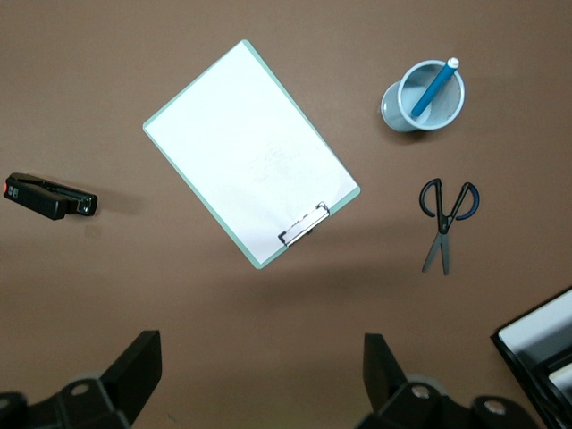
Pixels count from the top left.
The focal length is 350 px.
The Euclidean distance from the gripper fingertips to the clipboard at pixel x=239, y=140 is 0.45m.
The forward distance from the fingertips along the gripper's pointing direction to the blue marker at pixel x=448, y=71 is 0.30m.
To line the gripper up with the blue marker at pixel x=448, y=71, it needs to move 0.22m right.
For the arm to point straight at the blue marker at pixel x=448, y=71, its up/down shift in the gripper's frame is 0.21m up.
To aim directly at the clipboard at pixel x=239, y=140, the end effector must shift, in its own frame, up.
